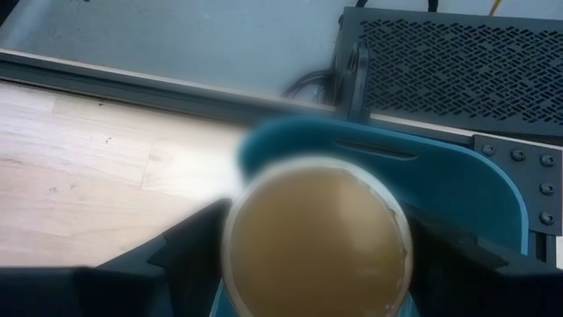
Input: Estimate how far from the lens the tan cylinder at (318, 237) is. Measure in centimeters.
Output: 8.2
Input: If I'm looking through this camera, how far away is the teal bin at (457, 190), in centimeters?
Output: 16.7
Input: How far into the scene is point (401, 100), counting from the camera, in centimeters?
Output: 51.7
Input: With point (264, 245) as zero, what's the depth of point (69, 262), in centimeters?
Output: 12.7
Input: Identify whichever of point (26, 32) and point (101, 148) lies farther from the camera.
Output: point (26, 32)
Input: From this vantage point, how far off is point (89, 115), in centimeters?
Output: 23.4
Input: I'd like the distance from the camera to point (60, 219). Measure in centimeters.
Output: 21.6
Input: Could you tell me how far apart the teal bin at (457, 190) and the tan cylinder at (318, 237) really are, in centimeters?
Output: 12.6
